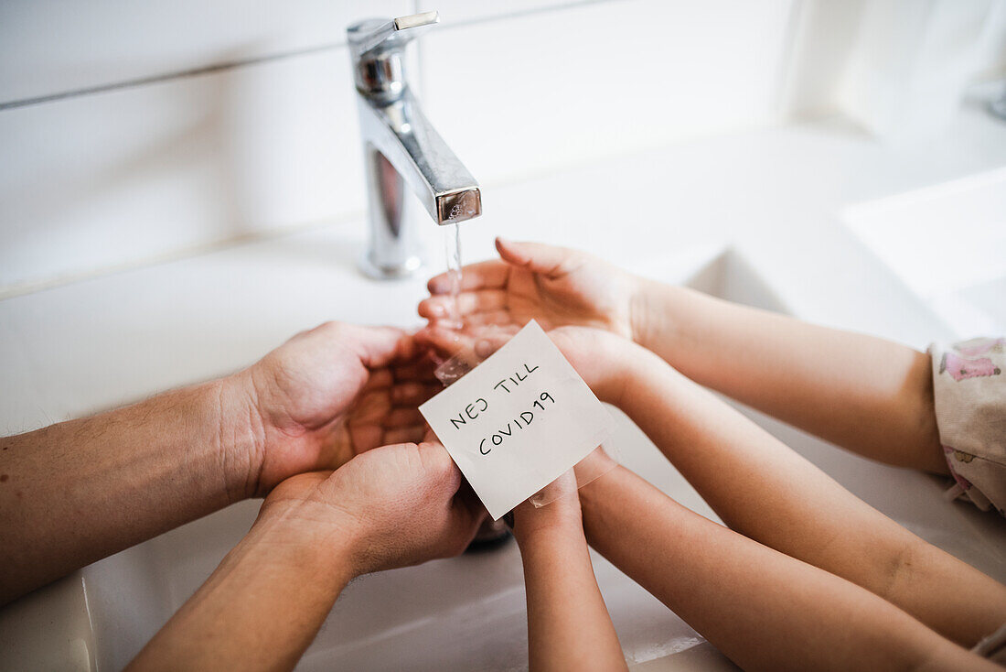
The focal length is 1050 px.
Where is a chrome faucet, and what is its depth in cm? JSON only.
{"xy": [401, 149], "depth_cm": 58.3}
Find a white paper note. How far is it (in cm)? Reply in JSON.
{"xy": [519, 420], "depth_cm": 57.2}
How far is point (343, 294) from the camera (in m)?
0.71
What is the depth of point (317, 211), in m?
0.74
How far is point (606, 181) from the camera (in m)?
0.79
